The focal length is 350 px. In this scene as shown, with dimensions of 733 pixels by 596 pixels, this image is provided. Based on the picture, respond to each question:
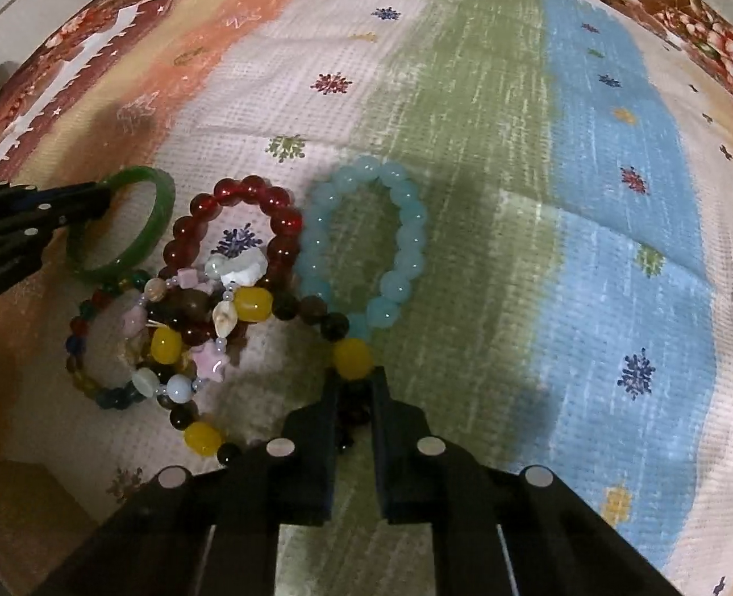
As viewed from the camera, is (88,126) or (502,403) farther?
(88,126)

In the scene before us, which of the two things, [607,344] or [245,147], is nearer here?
[607,344]

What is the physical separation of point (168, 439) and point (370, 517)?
8.3cm

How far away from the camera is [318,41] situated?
19.7cm

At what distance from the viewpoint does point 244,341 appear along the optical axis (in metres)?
0.127

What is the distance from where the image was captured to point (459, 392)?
120mm

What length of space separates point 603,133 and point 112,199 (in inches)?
11.89

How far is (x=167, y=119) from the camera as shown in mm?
175

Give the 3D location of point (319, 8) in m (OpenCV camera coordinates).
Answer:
(-0.038, -0.244, 0.219)

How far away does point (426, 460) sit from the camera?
2.82 inches

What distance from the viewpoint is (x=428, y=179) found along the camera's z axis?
0.151 meters

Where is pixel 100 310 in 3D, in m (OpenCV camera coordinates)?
(-0.127, 0.006, 0.132)

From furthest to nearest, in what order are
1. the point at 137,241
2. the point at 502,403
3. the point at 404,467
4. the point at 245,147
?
1. the point at 245,147
2. the point at 137,241
3. the point at 502,403
4. the point at 404,467

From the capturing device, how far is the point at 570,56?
0.651 ft

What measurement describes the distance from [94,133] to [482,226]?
0.272m

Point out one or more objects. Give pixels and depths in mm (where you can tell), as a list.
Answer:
- small multicolour bead bracelet (84, 349)
- pale blue bead bracelet (407, 227)
- red bead bracelet (242, 192)
- striped cloth (612, 212): 145 mm

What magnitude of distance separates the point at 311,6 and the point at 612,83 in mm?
260

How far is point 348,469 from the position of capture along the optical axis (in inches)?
4.41
